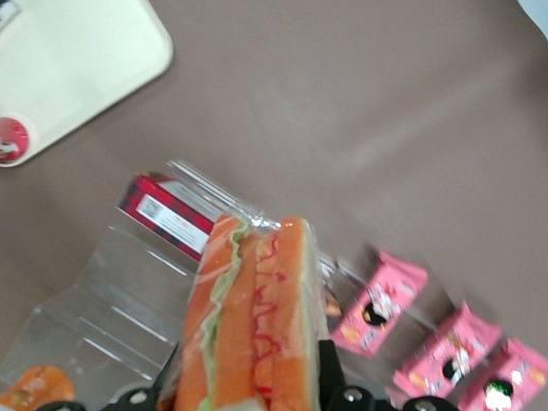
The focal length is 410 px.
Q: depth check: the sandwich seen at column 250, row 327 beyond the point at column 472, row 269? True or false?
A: false
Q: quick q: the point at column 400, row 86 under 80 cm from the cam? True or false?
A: true
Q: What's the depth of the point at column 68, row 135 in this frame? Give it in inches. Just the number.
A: 19.7
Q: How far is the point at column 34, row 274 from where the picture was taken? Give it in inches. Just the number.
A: 20.1
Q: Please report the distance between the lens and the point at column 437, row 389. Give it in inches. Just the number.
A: 17.3
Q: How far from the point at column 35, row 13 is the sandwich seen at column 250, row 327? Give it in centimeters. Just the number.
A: 52.7
